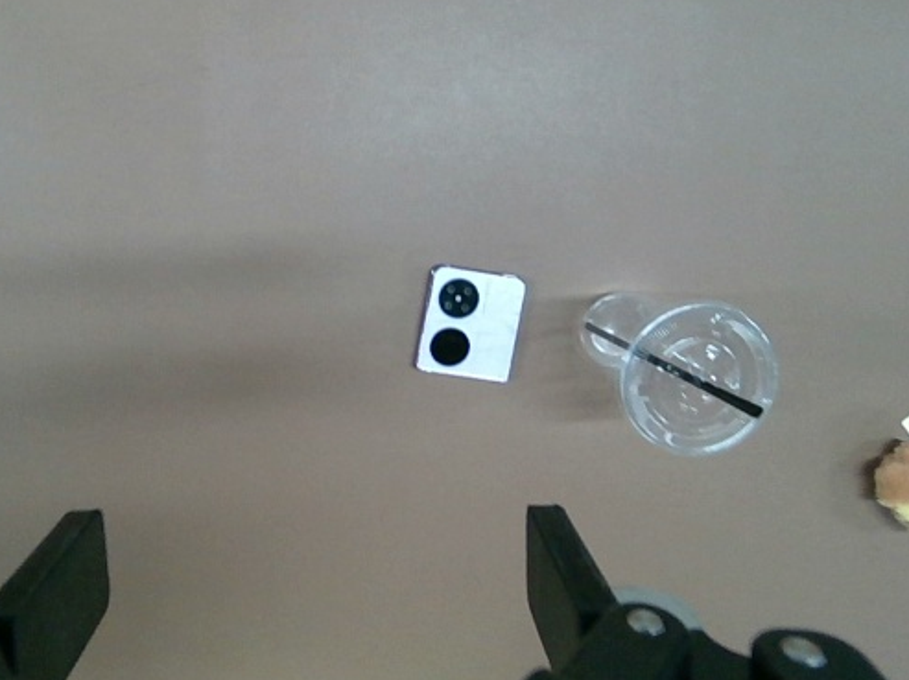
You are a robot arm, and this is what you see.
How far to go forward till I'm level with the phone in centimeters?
Estimated 39.5 cm.
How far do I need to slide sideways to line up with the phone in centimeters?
Just about 10.0 cm right.
